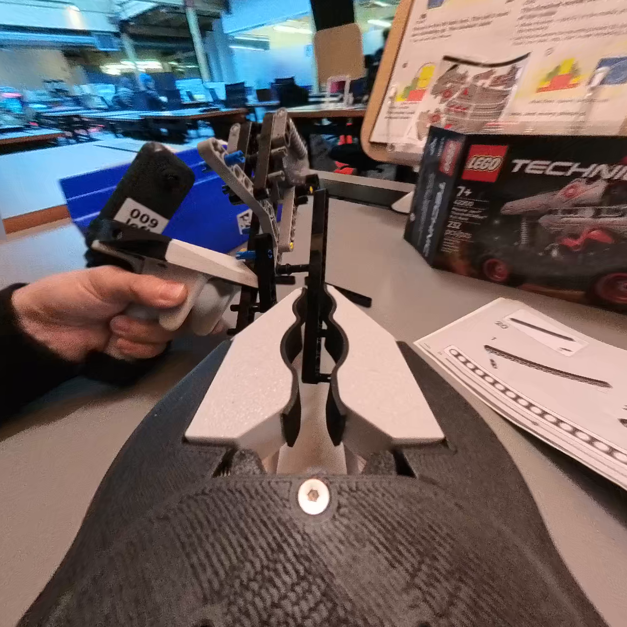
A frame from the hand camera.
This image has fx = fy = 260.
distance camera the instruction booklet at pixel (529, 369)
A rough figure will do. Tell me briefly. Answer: Maybe 8 inches.
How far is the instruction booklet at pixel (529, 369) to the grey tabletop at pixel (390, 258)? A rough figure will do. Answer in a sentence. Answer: The distance is about 8 inches.
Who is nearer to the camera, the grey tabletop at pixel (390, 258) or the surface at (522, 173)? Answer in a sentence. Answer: The nearer one is the surface at (522, 173).
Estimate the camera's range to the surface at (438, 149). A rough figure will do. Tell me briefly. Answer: About 11 inches.
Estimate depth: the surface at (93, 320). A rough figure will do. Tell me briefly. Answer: Depth: 8 inches.
